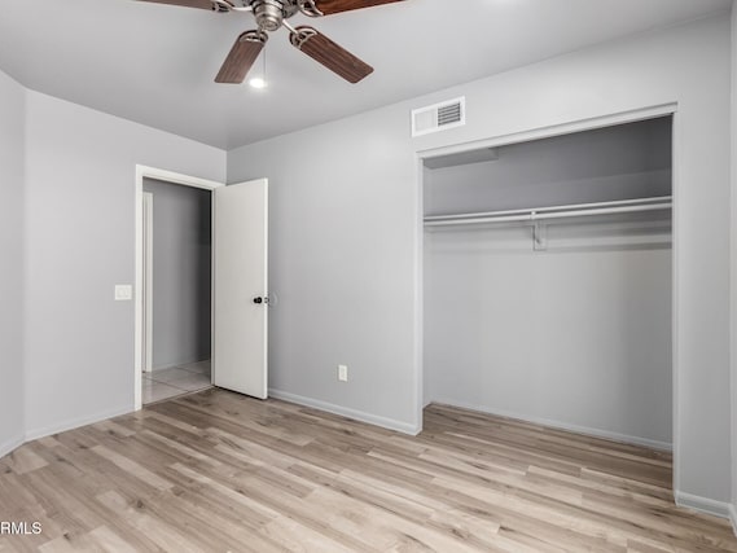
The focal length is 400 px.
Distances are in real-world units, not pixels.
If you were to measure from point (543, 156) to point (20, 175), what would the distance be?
12.3ft

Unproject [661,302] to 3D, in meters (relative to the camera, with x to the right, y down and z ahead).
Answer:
(1.93, 0.17, 2.65)

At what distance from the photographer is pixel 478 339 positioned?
336 centimetres

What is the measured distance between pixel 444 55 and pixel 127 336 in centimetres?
321

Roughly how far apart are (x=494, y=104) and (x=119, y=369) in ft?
11.5

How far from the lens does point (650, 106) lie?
6.94 ft

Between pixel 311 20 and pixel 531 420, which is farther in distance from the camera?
pixel 531 420

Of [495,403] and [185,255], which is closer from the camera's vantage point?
[495,403]

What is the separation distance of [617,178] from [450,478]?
2331 millimetres

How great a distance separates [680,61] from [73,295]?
410 cm

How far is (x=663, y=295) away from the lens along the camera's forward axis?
2.64m

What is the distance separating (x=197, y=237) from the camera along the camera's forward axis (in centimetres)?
514

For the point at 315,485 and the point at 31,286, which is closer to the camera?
the point at 315,485

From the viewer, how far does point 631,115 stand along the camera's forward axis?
2.19 m

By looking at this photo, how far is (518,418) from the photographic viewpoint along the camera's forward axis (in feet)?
10.4

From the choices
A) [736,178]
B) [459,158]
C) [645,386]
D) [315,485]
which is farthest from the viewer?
[459,158]

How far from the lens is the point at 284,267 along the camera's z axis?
366 cm

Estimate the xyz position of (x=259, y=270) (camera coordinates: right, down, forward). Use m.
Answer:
(-0.99, -0.06, 3.58)

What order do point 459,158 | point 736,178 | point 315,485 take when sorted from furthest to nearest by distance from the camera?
point 459,158 → point 315,485 → point 736,178

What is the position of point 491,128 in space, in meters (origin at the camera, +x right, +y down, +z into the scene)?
(0.79, -0.95, 2.57)

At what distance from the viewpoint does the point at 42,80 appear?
8.50 feet

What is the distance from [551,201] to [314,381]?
2438mm

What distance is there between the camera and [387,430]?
118 inches
